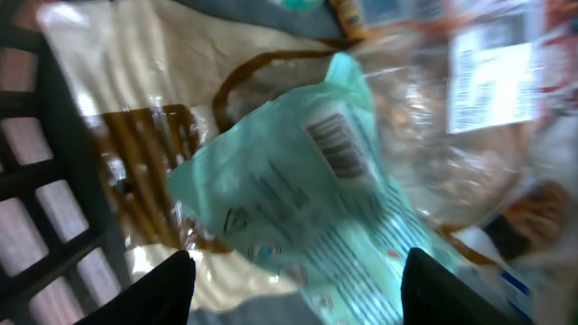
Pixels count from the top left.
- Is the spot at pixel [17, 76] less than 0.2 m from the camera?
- Yes.
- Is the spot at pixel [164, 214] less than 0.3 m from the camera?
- Yes.
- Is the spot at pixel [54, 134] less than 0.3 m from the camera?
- Yes.
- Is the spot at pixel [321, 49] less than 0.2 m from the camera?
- Yes.
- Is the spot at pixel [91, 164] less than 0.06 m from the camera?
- No.
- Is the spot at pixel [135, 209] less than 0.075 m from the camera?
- No.
